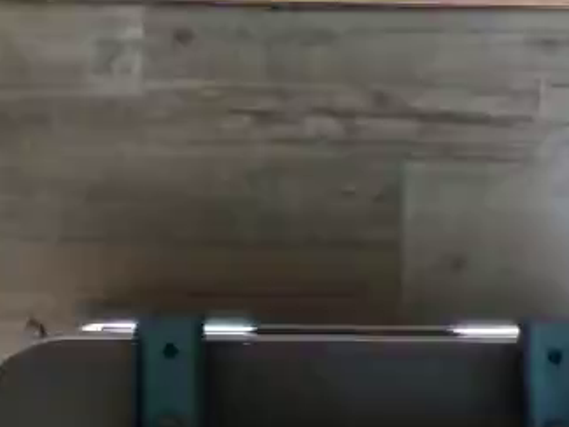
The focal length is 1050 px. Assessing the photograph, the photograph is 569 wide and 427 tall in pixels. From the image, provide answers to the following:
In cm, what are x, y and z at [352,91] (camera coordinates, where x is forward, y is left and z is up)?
(98.6, -6.4, 11.4)

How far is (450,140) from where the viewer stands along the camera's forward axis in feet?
3.225

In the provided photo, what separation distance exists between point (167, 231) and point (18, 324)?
167 millimetres

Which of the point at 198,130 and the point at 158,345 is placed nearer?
the point at 158,345

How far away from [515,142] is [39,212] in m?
0.453

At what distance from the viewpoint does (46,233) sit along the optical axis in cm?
100.4

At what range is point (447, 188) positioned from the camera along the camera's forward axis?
3.232ft

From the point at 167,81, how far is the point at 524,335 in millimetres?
476

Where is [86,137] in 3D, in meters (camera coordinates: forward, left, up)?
(0.999, 0.188, 0.072)

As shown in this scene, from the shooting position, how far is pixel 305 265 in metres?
0.995

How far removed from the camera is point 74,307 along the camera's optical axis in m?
1.006

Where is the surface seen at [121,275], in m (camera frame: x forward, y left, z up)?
(1.003, 0.155, -0.059)

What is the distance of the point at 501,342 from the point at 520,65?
39.1 centimetres

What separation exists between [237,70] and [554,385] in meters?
0.473

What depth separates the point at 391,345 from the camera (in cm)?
66.6

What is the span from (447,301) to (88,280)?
1.114ft

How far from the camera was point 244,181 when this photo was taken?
0.995m

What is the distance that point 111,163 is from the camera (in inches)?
39.34

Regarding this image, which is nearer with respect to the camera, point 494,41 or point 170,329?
point 170,329

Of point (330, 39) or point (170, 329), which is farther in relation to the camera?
point (330, 39)

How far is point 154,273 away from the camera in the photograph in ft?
3.286
